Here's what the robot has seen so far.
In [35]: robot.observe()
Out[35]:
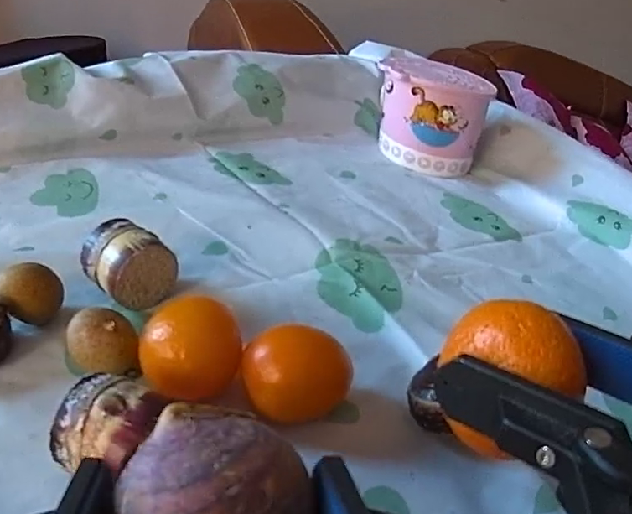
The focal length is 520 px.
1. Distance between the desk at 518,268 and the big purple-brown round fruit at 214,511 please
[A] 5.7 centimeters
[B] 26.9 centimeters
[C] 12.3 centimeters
B
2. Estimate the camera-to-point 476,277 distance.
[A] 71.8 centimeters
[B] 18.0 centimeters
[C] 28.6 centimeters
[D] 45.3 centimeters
C
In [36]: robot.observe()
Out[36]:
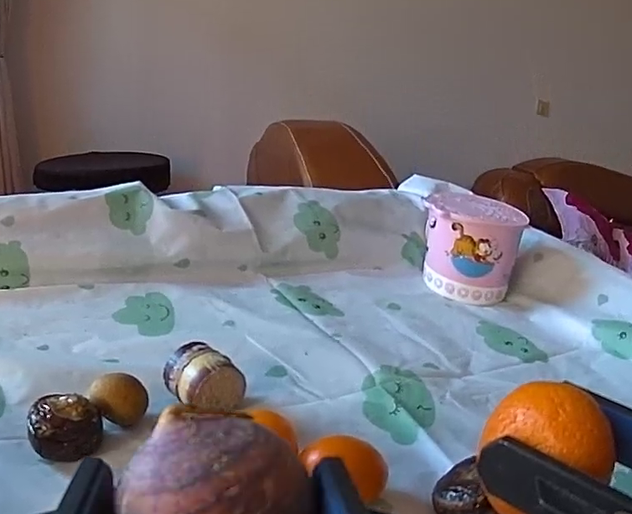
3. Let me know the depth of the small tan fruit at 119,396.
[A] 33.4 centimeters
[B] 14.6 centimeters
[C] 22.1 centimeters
C
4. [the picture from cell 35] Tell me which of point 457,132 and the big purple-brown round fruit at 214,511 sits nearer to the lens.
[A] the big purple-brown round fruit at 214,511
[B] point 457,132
A
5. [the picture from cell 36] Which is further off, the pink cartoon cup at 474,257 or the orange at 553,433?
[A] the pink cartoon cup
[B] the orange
A
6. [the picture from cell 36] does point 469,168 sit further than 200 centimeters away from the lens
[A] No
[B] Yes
B
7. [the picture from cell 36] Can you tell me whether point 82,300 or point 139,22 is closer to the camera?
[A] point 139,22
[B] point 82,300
B
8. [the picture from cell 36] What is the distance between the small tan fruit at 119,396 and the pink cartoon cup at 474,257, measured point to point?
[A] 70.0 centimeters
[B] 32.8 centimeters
B
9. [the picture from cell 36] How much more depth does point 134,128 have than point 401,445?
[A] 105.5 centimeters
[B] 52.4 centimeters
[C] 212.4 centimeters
C
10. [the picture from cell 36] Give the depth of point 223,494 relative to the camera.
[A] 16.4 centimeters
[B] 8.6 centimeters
B
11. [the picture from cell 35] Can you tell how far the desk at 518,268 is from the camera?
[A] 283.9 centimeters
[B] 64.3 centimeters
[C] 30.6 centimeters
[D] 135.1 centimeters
C
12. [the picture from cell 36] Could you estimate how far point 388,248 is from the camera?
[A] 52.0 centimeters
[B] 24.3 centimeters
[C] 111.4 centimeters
A
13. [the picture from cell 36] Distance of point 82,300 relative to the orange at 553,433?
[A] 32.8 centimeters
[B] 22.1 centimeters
A
